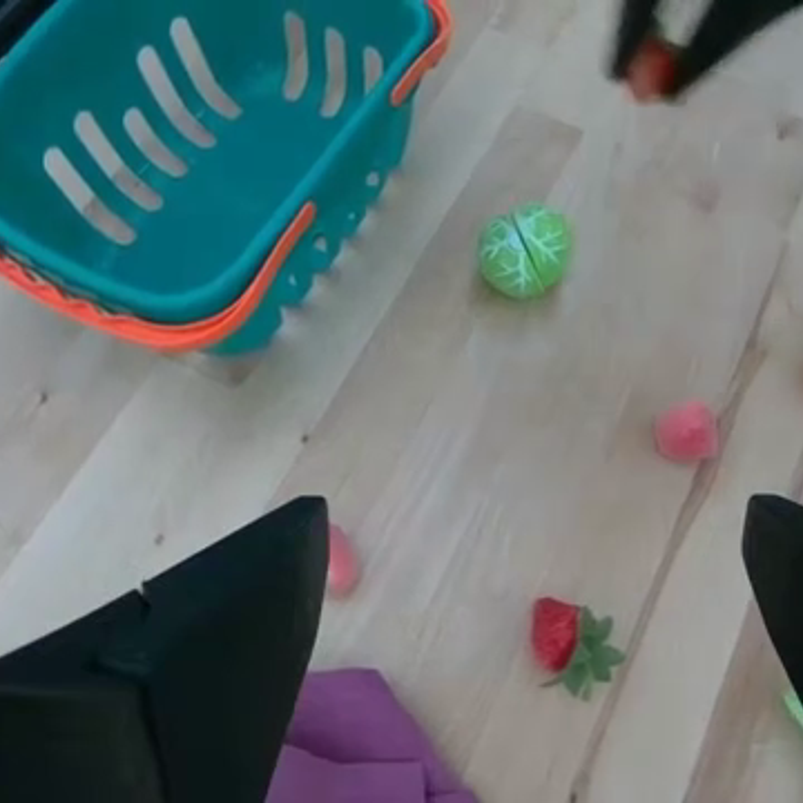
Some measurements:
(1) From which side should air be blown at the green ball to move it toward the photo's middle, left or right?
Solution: right
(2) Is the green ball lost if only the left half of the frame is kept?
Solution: yes
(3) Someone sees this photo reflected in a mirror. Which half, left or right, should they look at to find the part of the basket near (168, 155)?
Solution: right
